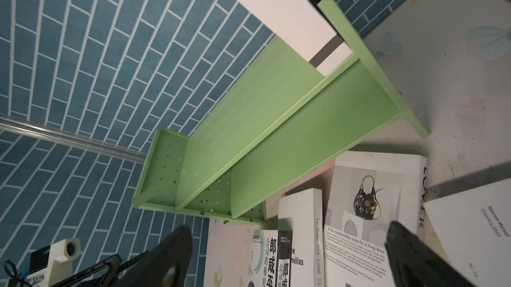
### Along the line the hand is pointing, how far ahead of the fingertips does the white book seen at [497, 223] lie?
About 10.9 cm.

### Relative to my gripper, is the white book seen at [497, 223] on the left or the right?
Right.

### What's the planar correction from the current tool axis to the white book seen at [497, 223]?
27.8 cm to the right, 14.1 cm down.

